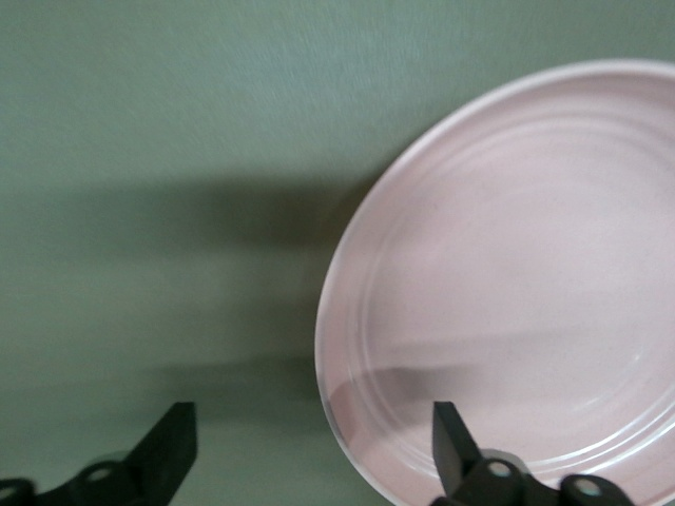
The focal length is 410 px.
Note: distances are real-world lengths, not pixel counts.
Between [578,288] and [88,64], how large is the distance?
20.3cm

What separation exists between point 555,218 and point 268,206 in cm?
11.2

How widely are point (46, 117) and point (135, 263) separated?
0.058 m

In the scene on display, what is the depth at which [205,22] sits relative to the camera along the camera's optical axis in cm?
13.6

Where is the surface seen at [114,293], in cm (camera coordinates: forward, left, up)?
(16.0, 8.9, -1.4)

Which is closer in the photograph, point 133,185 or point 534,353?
point 133,185

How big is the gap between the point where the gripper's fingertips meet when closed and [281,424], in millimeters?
27

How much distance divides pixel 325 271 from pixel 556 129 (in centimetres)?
10.1

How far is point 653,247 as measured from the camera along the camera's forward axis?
166 millimetres

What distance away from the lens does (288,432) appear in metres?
0.184

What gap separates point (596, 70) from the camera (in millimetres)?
133

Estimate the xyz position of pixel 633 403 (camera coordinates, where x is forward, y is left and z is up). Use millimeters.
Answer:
(185, -133, -66)

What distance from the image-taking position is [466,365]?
175mm

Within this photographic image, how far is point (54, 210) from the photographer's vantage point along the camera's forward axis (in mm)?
150

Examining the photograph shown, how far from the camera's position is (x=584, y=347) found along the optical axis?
6.95 inches

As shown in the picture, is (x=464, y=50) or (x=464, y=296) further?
(x=464, y=296)

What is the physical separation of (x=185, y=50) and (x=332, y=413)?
142 millimetres

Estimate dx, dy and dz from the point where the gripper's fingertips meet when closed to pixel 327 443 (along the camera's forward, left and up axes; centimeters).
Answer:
(2.2, -0.4, -2.3)

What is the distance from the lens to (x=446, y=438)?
0.128m

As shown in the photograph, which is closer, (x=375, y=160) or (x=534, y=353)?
(x=375, y=160)

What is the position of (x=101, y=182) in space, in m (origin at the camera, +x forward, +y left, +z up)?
(0.148, 0.087, 0.027)

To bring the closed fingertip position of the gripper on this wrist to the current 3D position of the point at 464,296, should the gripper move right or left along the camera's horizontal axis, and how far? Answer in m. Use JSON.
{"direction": "right", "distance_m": 0.061}

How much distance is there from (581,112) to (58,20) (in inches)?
7.12

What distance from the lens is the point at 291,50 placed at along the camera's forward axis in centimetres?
14.0

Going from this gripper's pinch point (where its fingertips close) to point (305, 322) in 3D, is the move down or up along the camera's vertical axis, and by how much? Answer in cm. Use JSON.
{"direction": "up", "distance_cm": 3.6}
